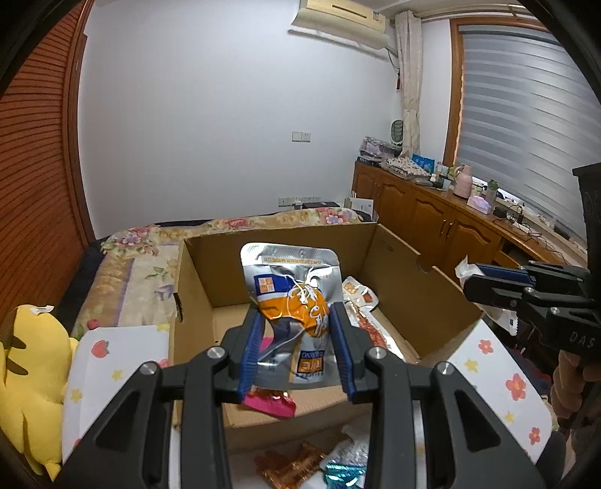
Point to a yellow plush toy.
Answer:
(29, 369)

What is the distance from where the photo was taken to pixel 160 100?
4.072 ft

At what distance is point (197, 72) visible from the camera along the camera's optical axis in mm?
1232

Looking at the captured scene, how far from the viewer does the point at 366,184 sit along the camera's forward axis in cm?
202.5

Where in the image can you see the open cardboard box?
(271,237)

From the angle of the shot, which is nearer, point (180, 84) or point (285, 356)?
point (285, 356)

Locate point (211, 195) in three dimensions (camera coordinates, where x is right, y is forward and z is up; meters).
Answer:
(-0.734, 1.816, 0.451)

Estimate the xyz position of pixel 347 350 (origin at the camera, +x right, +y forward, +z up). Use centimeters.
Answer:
(1.9, 8.1, -3.9)

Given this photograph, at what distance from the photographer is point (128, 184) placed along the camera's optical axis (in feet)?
4.798

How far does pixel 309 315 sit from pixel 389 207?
1.871 meters

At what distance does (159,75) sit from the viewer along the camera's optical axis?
1.118 metres

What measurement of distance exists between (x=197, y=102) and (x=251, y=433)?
6.261 ft

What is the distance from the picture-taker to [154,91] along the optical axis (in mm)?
1171

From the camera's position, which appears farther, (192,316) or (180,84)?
(180,84)

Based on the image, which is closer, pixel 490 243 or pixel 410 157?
pixel 490 243

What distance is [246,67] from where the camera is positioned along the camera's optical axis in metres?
1.348

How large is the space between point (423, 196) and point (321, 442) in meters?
1.614

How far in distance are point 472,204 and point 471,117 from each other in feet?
2.691

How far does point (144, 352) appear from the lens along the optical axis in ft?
0.794
